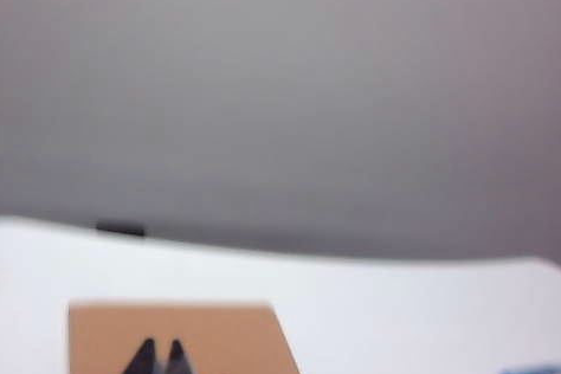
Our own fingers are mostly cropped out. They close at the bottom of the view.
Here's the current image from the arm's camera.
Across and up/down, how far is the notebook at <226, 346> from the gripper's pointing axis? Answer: Right by 0.018 m; down by 0.277 m.
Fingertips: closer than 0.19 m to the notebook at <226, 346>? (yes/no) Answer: No.
